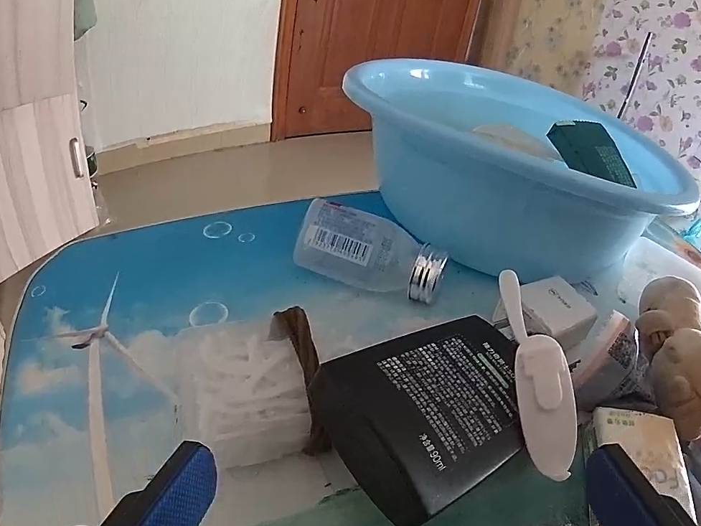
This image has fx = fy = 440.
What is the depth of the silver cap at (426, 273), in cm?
22.8
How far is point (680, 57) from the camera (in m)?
1.039
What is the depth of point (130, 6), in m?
0.924
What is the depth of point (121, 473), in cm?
14.0
